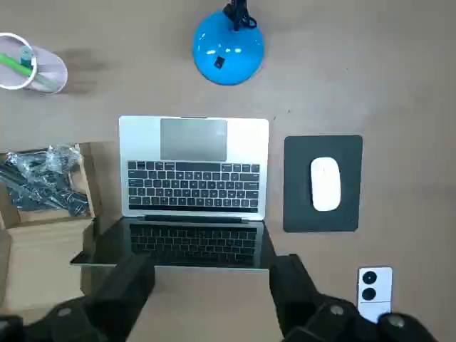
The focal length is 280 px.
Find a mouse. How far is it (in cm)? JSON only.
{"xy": [326, 183], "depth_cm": 55.6}
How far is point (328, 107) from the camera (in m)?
0.558
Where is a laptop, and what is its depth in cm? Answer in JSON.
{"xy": [194, 178], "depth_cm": 57.5}
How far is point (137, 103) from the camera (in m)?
0.557
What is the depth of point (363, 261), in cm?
60.7
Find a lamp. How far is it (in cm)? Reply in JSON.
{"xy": [228, 50], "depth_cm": 53.7}
